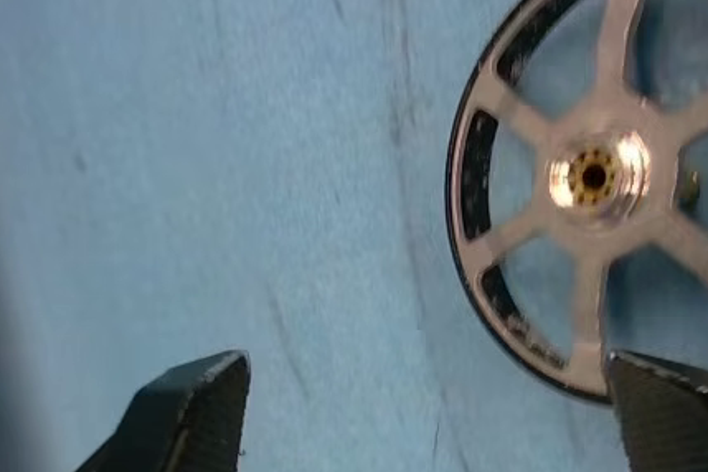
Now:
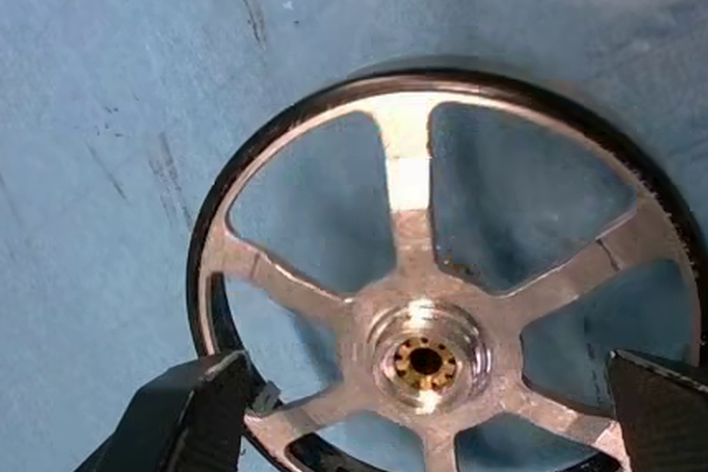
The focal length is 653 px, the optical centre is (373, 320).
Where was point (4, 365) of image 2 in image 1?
[157, 177]
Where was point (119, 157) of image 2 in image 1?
out of view
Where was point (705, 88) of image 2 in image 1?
out of view
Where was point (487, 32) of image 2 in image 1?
out of view
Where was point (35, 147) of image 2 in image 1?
out of view
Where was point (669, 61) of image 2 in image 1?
out of view
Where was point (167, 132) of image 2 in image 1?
out of view
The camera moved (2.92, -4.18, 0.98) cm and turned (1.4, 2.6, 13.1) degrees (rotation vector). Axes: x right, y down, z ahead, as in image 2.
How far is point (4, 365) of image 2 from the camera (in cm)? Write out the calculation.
Match in image 1: (157, 177)
Lens distortion: small
Corrected for the turn = (157, 177) rotated by (-1.4, -2.6, -13.1) degrees = (99, 248)
Shift in y = 248 - 365 = -117 px
Pixels from centre = 248 - 320 = -72 px
Depth = (focal length * move down - pixels from centre * move ahead) / shift = (653 * (-4.18) - (-72) * 0.98) / (-117) = (-2729.54 - (-70.56)) / (-117) = -2658.98 / (-117) = 22.7 cm
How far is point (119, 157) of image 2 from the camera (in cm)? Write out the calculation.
Match in image 1: out of view, so can't triangulate
Estimated depth ≈ 16.1 cm
